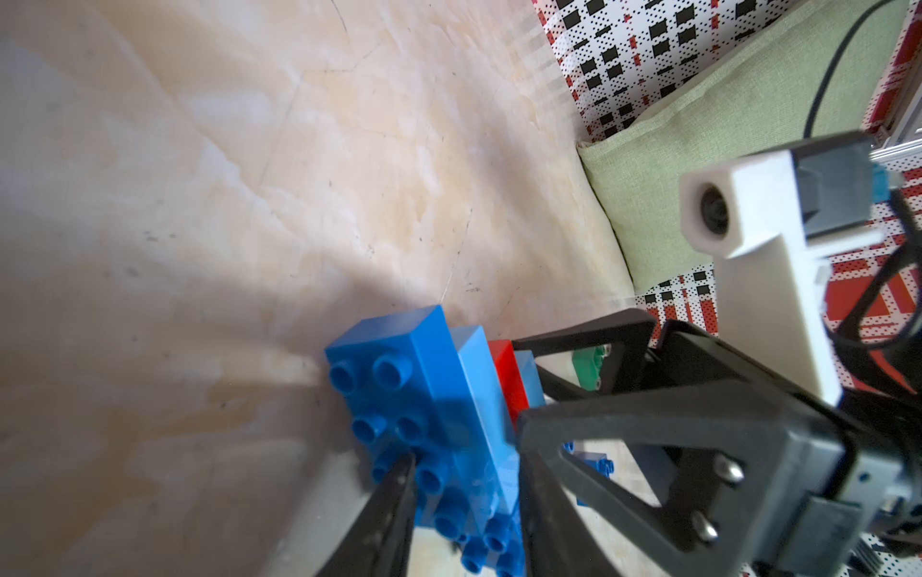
Give the horizontal offset in the image from the fingertips to the small blue brick seen at (529, 357).
A: 30 mm to the left B: 30 mm to the right
B: 30 mm to the right
How far forward of the tool tip is the small blue brick seen at (529, 357), along the tool axis?
A: 31 mm B: 59 mm
B: 59 mm
